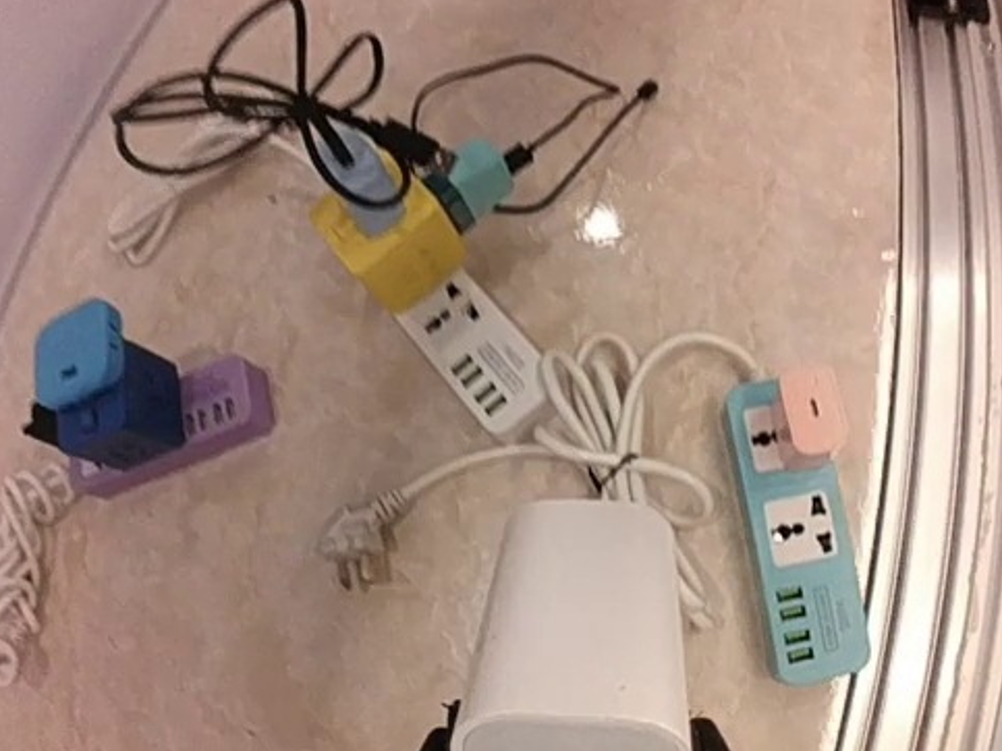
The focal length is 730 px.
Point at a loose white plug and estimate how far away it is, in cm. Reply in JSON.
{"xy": [353, 540], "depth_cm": 38.5}
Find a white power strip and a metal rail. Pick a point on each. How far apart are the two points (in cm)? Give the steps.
White power strip: pixel (474, 353), depth ~ 40.6 cm
Metal rail: pixel (951, 411), depth ~ 38.3 cm
Difference in the image plane ~ 27.6 cm
Depth difference = 40.6 - 38.3 = 2.3 cm
Total distance = sqrt(difference in the image plane**2 + depth difference**2) = sqrt(27.6**2 + 2.3**2) = 27.7 cm
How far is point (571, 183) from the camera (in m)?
0.468
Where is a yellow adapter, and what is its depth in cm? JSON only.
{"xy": [391, 249], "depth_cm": 37.1}
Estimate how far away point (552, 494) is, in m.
0.404
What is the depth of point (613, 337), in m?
0.418
